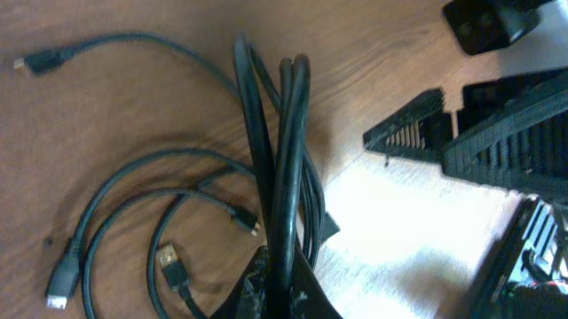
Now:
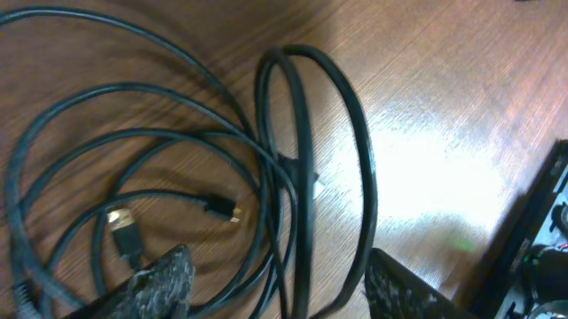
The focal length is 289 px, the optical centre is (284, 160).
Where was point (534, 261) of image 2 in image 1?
[510, 294]
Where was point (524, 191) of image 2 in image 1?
[500, 237]
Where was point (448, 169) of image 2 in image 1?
[441, 211]
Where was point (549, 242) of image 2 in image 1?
[521, 279]
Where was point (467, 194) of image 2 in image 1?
[455, 234]
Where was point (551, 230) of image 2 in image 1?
[522, 270]
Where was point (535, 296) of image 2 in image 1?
out of view
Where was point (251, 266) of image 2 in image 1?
hidden
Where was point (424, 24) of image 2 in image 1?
hidden
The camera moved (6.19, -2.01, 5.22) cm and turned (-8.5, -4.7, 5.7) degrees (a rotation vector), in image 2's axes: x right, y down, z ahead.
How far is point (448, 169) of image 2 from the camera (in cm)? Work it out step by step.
Match in image 1: (441, 211)
Lens distortion: small
Corrected for the turn = (441, 211) rotated by (8.5, 4.7, -5.7) degrees = (474, 152)
Shift in x = 474 − 448 = 26 px
Pixels from centre = 474 − 284 = 190 px
Depth = (focal length × move right − pixels from centre × move ahead) / shift = (289 × 6.19 − 190 × 5.22) / 26 = (1788.91 − 991.8) / 26 = 797.11 / 26 = 30.7 cm
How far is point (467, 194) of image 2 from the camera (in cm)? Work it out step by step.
Match in image 1: (455, 234)
Lens distortion: small
Corrected for the turn = (455, 234) rotated by (8.5, 4.7, -5.7) degrees = (489, 174)
Shift in x = 489 − 467 = 22 px
Pixels from centre = 489 − 284 = 205 px
Depth = (focal length × move right − pixels from centre × move ahead) / shift = (289 × 6.19 − 205 × 5.22) / 22 = (1788.91 − 1070.1) / 22 = 718.81 / 22 = 32.7 cm
